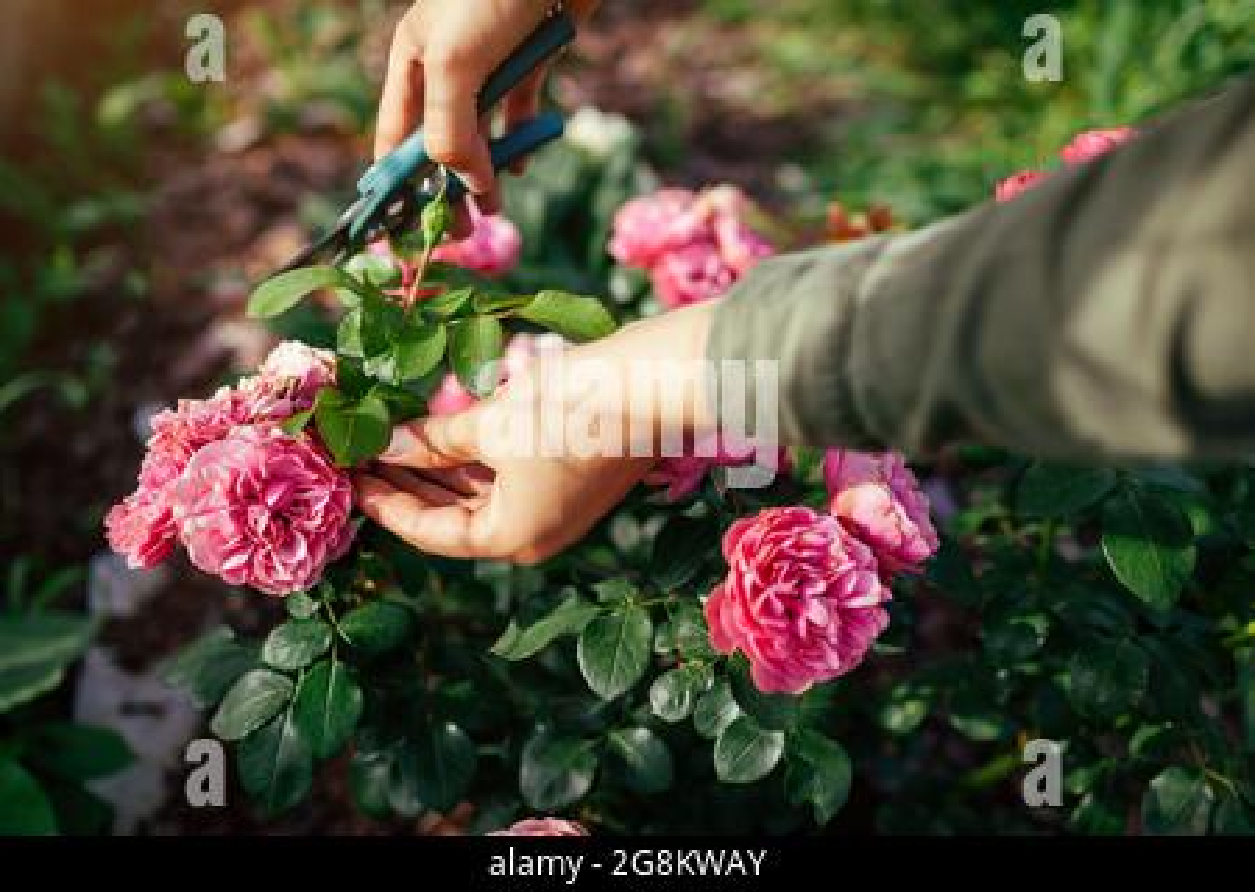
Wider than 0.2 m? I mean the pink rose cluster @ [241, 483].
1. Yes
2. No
2
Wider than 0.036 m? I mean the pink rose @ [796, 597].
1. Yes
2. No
1
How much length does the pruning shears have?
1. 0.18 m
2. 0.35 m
1
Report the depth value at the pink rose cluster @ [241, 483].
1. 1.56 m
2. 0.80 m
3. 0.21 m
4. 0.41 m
2
